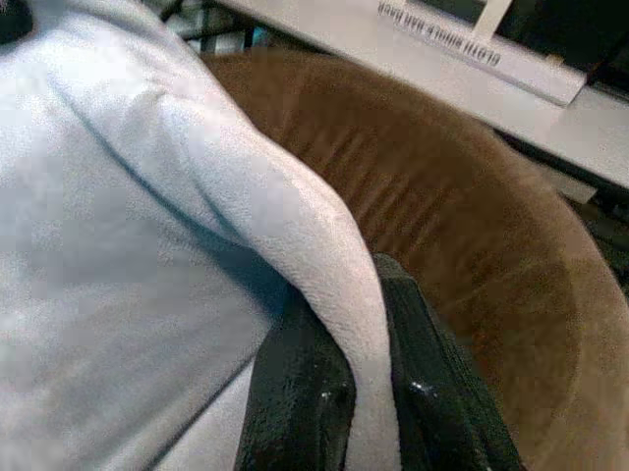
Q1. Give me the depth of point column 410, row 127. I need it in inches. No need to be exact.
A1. 23 inches

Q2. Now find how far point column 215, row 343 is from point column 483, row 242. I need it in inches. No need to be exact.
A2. 18 inches

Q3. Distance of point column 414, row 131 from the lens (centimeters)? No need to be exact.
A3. 58 centimeters

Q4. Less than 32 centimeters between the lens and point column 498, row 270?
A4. Nope

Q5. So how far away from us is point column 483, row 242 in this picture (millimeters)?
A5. 498 millimeters

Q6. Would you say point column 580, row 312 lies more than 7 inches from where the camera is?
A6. Yep

